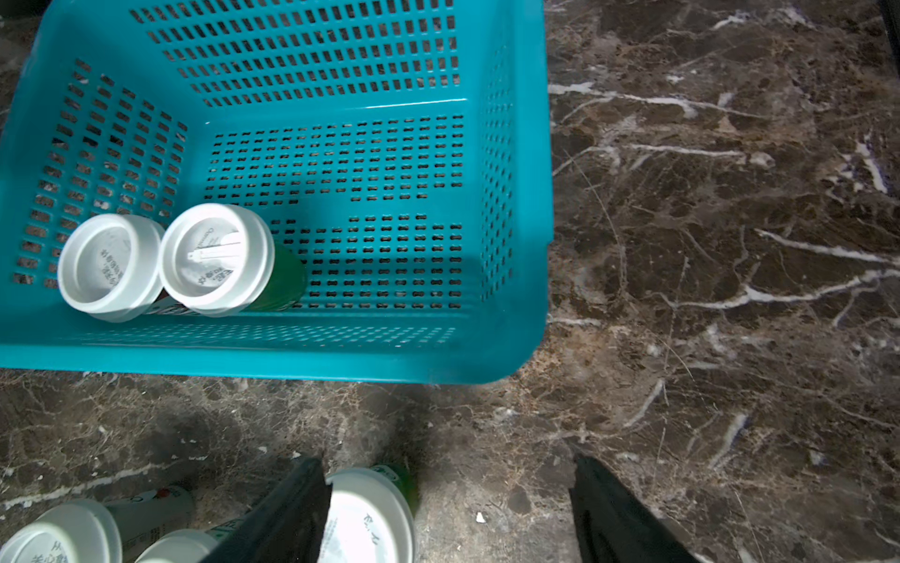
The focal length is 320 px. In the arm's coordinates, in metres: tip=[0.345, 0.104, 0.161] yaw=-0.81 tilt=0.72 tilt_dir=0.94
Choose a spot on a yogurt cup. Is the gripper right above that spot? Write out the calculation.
Yogurt cup: pixel (226, 270)
Spot straight below the gripper: (478, 412)
Offset right in the picture ≈ -0.161 m
Offset up in the picture ≈ 0.088 m
Picture right, in the arm's axes = (cos(yaw), sin(yaw)) = (cos(-0.81), sin(-0.81)) = (0.689, -0.724)
Picture up, in the arm's axes = (-sin(yaw), cos(yaw)) = (0.724, 0.689)
Move = offset right · picture right + offset up · picture up = -0.161 · (0.689, -0.724) + 0.088 · (0.724, 0.689) = (-0.047, 0.177) m
Goal = tip + move = (0.345, 0.104) + (-0.047, 0.177) = (0.298, 0.281) m
Length of the move = √((-0.047)² + 0.177²) = 0.183 m
Lined up (within 0.02 m)? 0.183 ≥ 0.02, so no
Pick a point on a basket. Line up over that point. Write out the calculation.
Basket: pixel (361, 120)
Spot straight below the gripper: (478, 412)
Offset right in the picture ≈ -0.106 m
Offset up in the picture ≈ 0.244 m
Picture right, in the arm's axes = (cos(yaw), sin(yaw)) = (cos(-0.81), sin(-0.81)) = (0.689, -0.724)
Picture up, in the arm's axes = (-sin(yaw), cos(yaw)) = (0.724, 0.689)
Move = offset right · picture right + offset up · picture up = -0.106 · (0.689, -0.724) + 0.244 · (0.724, 0.689) = (0.104, 0.245) m
Goal = tip + move = (0.345, 0.104) + (0.104, 0.245) = (0.449, 0.349) m
Length of the move = √(0.104² + 0.245²) = 0.266 m
Lined up before moving (within 0.02 m)? 0.266 ≥ 0.02, so no
